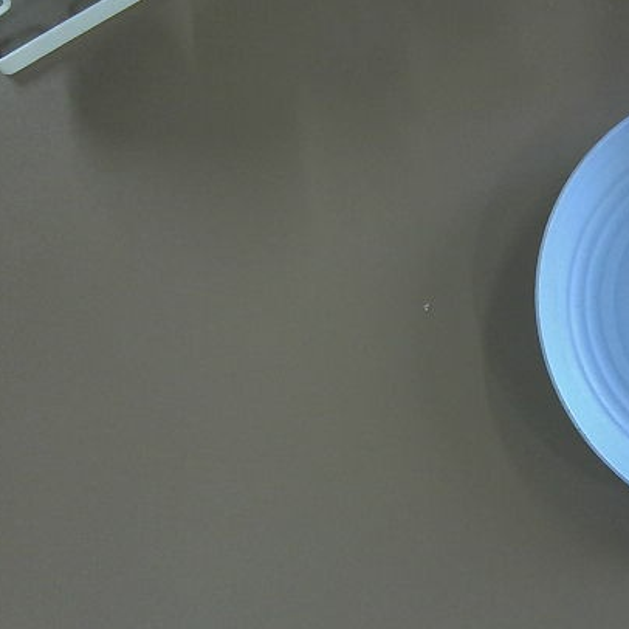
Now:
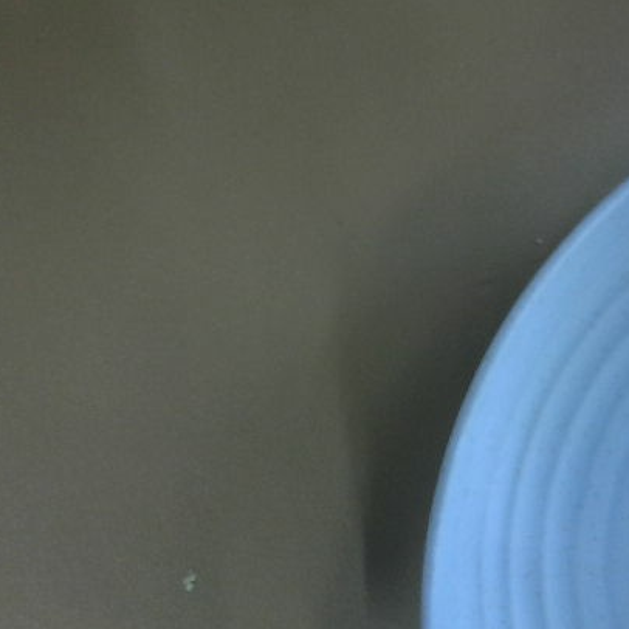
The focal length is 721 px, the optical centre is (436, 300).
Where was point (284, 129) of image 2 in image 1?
[469, 116]
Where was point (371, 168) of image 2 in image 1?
[507, 131]
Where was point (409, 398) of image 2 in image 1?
[524, 231]
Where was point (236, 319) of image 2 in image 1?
[448, 196]
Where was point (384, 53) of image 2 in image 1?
[512, 84]
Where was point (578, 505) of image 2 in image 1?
[601, 276]
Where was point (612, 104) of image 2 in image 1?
[613, 104]
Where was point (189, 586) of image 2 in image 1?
[427, 311]
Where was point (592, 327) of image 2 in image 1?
[605, 194]
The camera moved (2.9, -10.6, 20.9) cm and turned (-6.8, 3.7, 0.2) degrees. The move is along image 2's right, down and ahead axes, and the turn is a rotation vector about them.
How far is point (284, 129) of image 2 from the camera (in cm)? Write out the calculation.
Match in image 1: (469, 116)
Lens distortion: small
Without the rotation = (469, 116) rotated by (6.8, -3.7, -0.2) degrees = (422, 22)
Parallax in x = 422 - 284 = 138 px
Pixels from centre = 422 - 436 = -14 px
Depth = (focal length * move right - pixels from centre * move ahead) / parallax = (721 * 2.9 - (-14) * 20.9) / 138 = (2090.9 - (-292.6)) / 138 = 2383.5 / 138 = 17.3 cm
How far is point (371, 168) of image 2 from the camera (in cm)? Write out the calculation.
Match in image 1: (507, 131)
Lens distortion: small
Without the rotation = (507, 131) rotated by (6.8, -3.7, -0.2) degrees = (461, 38)
Parallax in y = 38 - 168 = -130 px
Pixels from centre = 38 - 300 = -262 px
Depth = (focal length * move down - pixels from centre * move ahead) / parallax = (721 * (-10.6) - (-262) * 20.9) / (-130) = (-7642.6 - (-5475.8)) / (-130) = -2166.8 / (-130) = 16.7 cm
